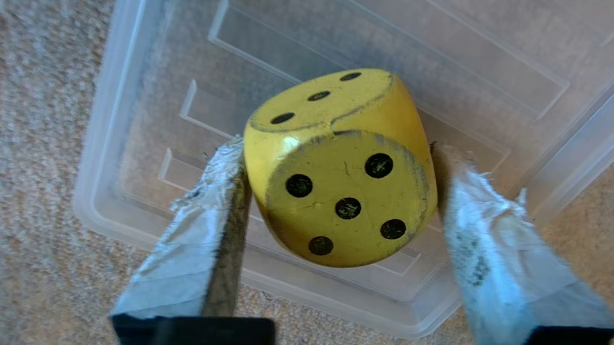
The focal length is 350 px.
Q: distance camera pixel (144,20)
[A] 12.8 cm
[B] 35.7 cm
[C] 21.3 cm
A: A
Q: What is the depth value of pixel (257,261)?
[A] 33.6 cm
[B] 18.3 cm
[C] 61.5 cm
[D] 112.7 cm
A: B
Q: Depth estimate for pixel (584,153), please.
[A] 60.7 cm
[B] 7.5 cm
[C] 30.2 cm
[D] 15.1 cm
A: D
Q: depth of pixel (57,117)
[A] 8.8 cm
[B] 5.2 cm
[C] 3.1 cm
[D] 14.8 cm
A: D
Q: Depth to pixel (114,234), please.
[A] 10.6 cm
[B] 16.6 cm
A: B
